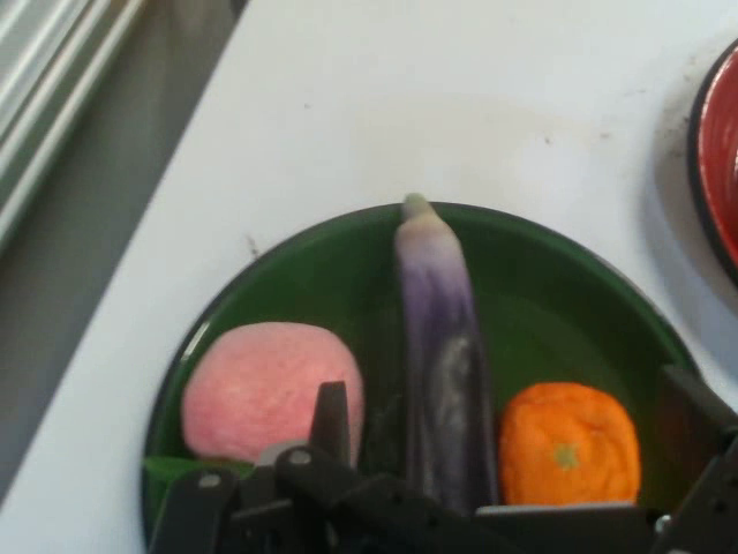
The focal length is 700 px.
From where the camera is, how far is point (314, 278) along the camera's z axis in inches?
12.46

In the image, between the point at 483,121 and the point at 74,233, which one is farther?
the point at 74,233

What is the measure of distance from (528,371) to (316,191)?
0.14 metres

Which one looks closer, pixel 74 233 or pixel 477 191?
pixel 477 191

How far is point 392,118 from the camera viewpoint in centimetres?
37.6

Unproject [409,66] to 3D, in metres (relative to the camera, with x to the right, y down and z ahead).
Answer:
(0.022, -0.117, 0.392)

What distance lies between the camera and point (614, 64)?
0.38 meters

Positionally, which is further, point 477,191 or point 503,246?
point 477,191

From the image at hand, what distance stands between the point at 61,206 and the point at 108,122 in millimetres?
95

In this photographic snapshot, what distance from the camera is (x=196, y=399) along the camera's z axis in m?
0.24

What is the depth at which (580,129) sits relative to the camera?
365 mm

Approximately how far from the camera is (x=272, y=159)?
36.9 cm

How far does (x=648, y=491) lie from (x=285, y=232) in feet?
0.65

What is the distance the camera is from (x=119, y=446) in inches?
12.06

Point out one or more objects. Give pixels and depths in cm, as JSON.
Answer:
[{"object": "pink peach", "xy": [261, 387], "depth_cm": 24.3}, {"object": "orange", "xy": [569, 444], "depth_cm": 24.5}, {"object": "purple eggplant", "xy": [439, 345], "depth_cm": 26.4}]

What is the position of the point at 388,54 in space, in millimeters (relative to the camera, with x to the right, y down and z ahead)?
(10, -125, 396)

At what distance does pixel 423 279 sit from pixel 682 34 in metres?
0.23

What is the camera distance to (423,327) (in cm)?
26.7
